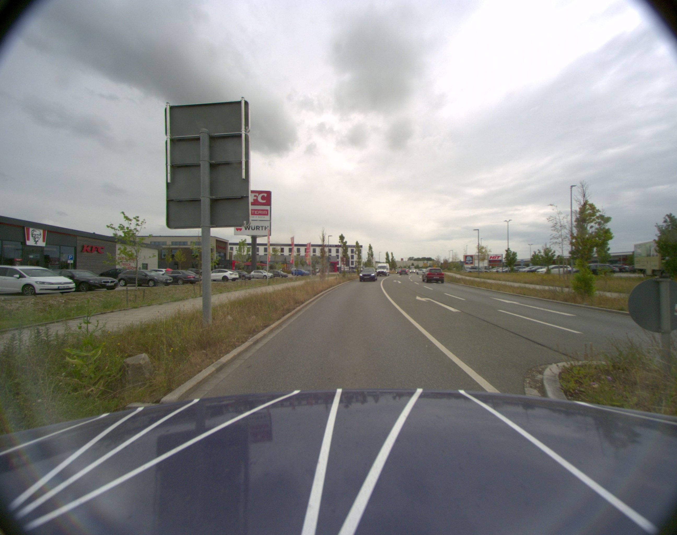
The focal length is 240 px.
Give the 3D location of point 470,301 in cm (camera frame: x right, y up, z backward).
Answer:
(651, -153, -1183)

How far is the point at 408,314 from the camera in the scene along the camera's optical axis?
843 centimetres

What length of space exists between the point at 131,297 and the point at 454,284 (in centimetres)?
2711

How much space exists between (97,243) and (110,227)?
30567 millimetres

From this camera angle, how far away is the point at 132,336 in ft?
16.4

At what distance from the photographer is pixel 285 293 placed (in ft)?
44.9

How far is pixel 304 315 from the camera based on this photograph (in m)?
8.58

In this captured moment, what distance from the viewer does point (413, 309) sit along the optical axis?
917 cm

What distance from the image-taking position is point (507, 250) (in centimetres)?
4411

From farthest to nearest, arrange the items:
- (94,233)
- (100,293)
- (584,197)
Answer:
1. (94,233)
2. (100,293)
3. (584,197)

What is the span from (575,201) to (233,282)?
3078 cm

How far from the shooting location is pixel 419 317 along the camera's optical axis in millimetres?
7780

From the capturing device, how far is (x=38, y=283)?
42.2 feet

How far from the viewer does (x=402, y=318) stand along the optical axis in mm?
7805

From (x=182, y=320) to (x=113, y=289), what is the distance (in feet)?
49.6

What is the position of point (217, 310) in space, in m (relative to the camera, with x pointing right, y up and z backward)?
(-4.39, -1.46, -8.54)

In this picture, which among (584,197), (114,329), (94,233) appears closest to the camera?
(114,329)

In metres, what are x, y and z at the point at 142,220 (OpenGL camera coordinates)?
(-11.25, 2.82, -13.56)

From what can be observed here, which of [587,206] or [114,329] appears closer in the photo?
[114,329]

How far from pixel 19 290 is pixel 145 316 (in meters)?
11.8

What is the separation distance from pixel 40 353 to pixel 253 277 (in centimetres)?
3368

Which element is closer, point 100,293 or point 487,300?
point 487,300

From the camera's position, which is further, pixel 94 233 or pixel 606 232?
pixel 94 233
